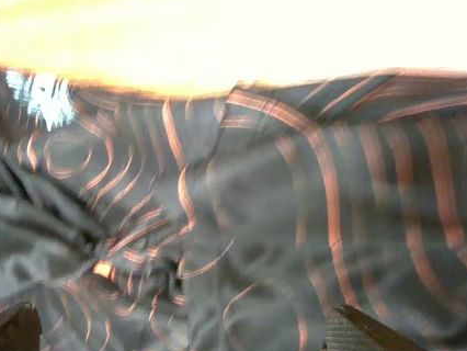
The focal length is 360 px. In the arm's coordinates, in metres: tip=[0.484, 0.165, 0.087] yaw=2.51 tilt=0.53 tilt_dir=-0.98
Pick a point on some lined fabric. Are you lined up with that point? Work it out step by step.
Lined fabric: pixel (269, 204)
Where the gripper would land: (268, 230)
Error right in the image: about 0.000 m
Error up in the image: about 0.014 m
Image right, in the arm's axes = (cos(yaw), sin(yaw)) = (cos(2.51), sin(2.51)) = (-0.807, 0.590)
Image up, in the arm's axes = (-sin(yaw), cos(yaw)) = (-0.590, -0.807)
Move = error right * image right + error up * image up = 0.000 * (-0.807, 0.590) + 0.014 * (-0.590, -0.807) = (-0.008, -0.011) m
Target = tip + move = (0.484, 0.165) + (-0.008, -0.011) = (0.476, 0.154) m
Distance to move = sqrt((-0.008)^2 + (-0.011)^2) = 0.014 m
Lined up (within 0.02 m)? 0.014 < 0.02, so yes
